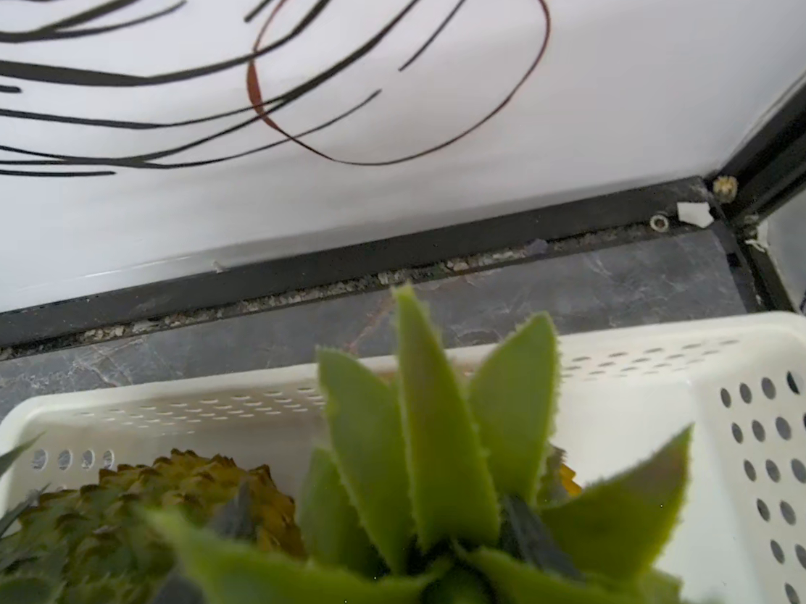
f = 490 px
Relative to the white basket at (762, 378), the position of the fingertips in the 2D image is lower.
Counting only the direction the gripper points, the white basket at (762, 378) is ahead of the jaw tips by 9.7 centimeters.
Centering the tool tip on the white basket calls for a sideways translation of 16.2 centimeters to the right.
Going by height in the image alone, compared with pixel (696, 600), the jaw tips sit higher.
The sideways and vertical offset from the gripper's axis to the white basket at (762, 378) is 16.2 centimeters to the right and 5.1 centimeters down.
